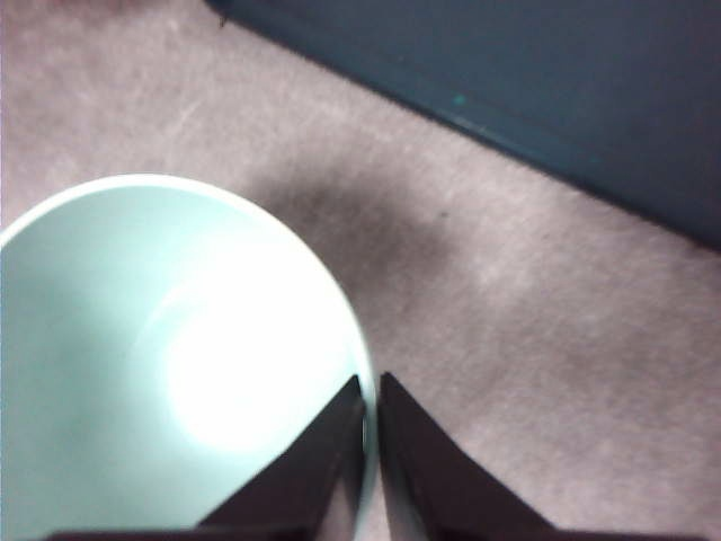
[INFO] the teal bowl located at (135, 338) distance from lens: 16.7 cm
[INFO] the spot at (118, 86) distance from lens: 20.9 cm
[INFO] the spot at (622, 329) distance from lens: 16.2 cm
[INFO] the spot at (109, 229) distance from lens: 13.8 cm
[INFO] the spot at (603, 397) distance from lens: 16.1 cm
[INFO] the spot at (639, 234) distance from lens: 16.5 cm
